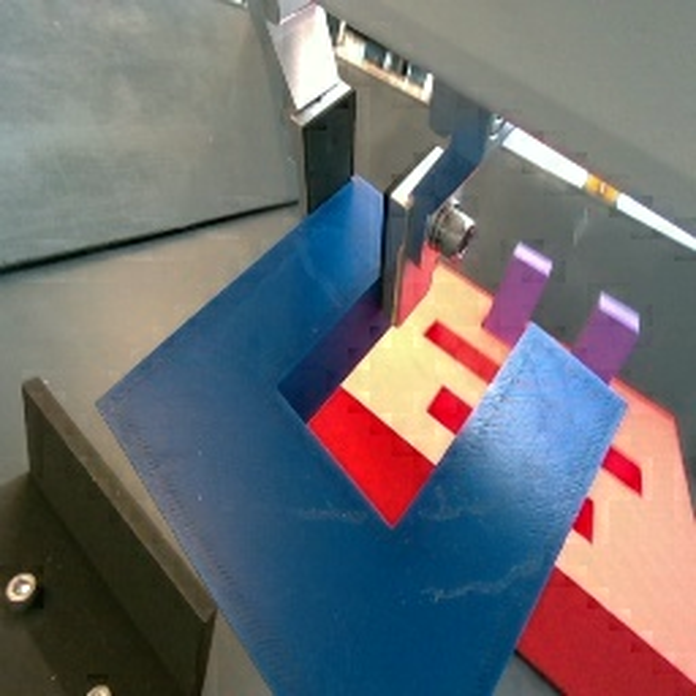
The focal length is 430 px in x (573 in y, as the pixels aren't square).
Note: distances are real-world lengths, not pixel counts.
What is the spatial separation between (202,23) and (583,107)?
0.526 meters

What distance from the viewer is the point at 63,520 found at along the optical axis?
0.645 ft

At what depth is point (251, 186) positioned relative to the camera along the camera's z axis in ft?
1.675

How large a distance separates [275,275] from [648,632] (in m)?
0.214

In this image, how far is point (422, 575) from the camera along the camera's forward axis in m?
0.133

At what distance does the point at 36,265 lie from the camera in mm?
324

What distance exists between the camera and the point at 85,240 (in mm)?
347

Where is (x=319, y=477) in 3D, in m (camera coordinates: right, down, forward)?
(-0.007, 0.033, 0.146)

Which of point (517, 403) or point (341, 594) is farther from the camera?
point (517, 403)

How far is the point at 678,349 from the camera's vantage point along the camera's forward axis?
0.418 meters

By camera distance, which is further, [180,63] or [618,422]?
[180,63]

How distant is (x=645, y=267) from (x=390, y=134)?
30.1cm

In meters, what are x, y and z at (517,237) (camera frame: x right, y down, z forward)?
(0.200, -0.093, 0.476)

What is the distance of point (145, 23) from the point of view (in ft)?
1.421

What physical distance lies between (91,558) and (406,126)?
468 mm

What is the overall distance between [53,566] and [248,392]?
0.111m

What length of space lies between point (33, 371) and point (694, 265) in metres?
0.553

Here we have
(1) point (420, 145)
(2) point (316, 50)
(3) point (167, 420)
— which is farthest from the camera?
(1) point (420, 145)

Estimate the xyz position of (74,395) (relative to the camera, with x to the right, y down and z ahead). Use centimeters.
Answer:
(-16.2, 2.2, 25.6)

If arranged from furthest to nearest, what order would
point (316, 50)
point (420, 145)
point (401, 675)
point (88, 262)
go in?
point (420, 145)
point (88, 262)
point (316, 50)
point (401, 675)

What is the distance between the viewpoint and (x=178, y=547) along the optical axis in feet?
0.703

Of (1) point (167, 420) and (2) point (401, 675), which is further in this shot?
(1) point (167, 420)

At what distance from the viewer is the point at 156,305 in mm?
338
